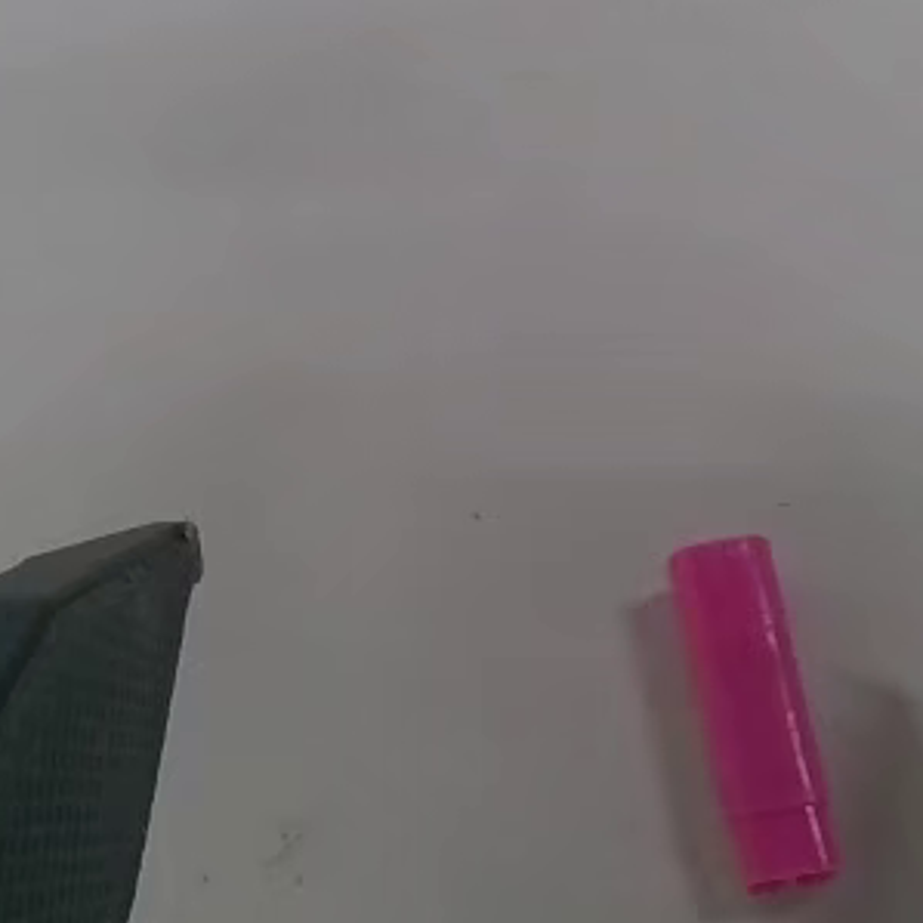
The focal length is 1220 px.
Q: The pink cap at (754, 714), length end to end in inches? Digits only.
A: 1.3
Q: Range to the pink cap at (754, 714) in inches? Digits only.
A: 4.3
